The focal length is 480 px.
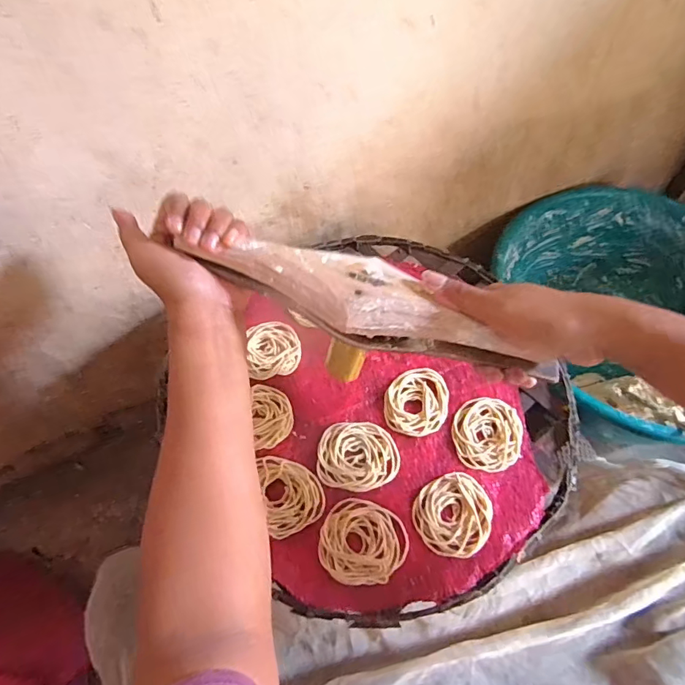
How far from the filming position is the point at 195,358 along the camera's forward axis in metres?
0.363

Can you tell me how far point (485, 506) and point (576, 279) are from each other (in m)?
0.655

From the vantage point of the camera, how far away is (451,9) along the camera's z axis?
477 mm

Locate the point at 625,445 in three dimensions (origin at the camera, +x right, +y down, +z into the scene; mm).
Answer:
(430, 156, 734)

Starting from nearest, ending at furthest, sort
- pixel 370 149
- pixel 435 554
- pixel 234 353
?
pixel 234 353 < pixel 435 554 < pixel 370 149

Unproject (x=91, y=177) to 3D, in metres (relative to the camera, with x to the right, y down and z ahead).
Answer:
(-0.224, -0.147, 0.431)

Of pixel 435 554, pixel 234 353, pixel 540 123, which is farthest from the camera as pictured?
pixel 540 123

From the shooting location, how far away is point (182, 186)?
473mm

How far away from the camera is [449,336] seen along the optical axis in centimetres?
35.8

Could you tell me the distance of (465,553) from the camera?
1.368ft

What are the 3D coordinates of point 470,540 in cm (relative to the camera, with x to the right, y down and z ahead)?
(11.2, 17.3, 42.2)

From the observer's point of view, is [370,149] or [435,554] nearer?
[435,554]

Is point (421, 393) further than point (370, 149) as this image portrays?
No

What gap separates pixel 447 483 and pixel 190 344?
26.3 centimetres

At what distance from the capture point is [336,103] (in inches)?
19.39

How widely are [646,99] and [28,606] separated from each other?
1141 mm

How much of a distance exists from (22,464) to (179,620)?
535 millimetres

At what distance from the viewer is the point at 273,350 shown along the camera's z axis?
517 mm

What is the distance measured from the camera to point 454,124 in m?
0.594

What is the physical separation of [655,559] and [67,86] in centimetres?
67.2

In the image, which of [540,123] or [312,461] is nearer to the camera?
[312,461]

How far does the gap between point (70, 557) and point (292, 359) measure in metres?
0.475

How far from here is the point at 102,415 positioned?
710 millimetres
